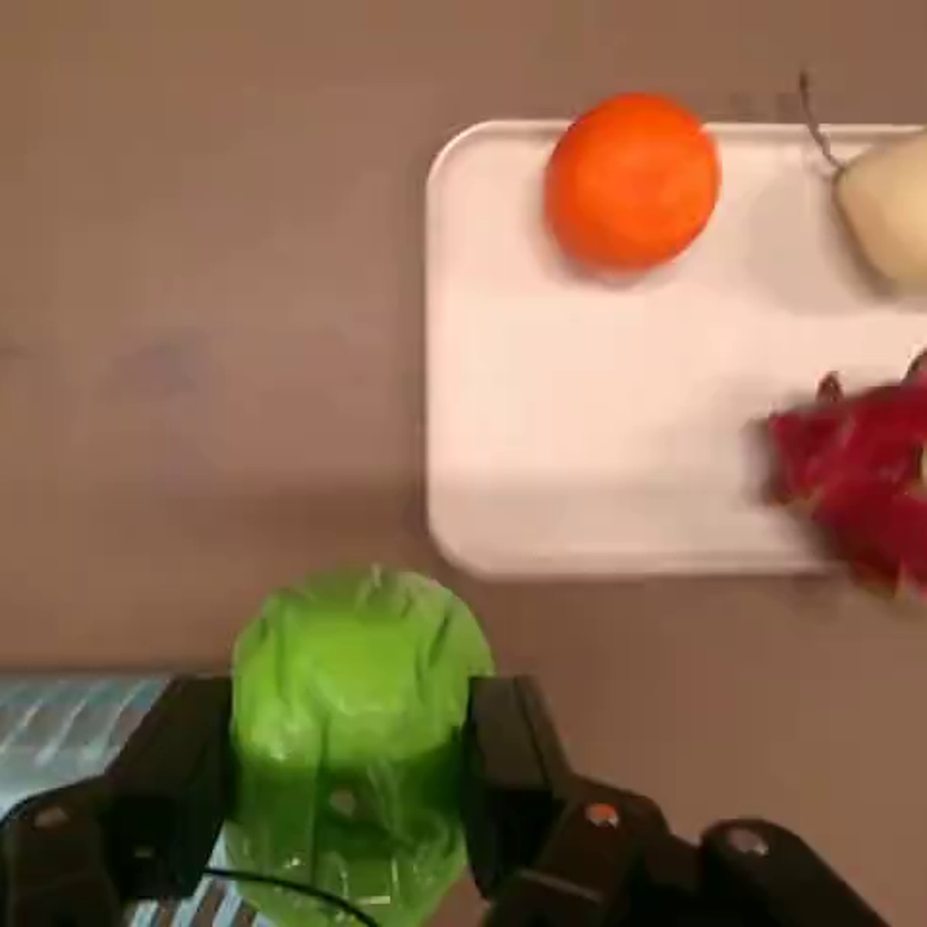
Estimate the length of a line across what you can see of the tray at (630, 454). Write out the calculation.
Physical span ≈ 22.6 cm
Edge pixels: (720, 124), (720, 574)
Span in the image = 574 − 124 = 450 px
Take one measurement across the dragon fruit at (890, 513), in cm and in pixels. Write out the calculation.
Physical span ≈ 9.1 cm
Edge pixels: (890, 383), (890, 588)
Span in the image = 588 − 383 = 205 px
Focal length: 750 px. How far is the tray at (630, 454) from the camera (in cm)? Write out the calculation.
Distance from the camera = focal length × physical span / span in the image = 750 × 22.6 / 450 = 37.7 cm
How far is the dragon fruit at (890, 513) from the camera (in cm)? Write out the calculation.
Distance from the camera = focal length × physical span / span in the image = 750 × 9.1 / 205 = 33.3 cm
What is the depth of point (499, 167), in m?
0.366
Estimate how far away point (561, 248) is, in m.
0.371
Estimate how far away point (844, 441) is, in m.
0.321
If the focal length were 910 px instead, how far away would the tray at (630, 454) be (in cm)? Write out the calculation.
Distance from the camera = focal length × physical span / span in the image = 910 × 22.6 / 450 = 45.7 cm
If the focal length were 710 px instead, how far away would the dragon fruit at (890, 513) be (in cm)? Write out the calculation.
Distance from the camera = focal length × physical span / span in the image = 710 × 9.1 / 205 = 31.5 cm
